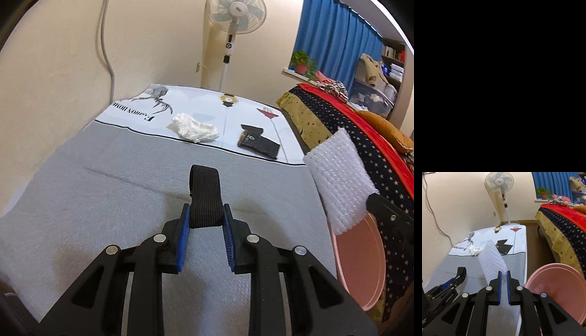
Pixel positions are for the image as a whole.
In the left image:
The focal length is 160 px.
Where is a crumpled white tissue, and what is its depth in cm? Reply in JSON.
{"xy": [194, 127], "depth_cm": 29.2}
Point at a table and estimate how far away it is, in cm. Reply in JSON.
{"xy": [103, 196], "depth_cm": 17.4}
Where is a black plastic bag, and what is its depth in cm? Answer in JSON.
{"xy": [258, 144], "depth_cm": 31.1}
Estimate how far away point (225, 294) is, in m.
0.12
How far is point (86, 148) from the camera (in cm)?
22.5
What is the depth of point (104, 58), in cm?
23.4
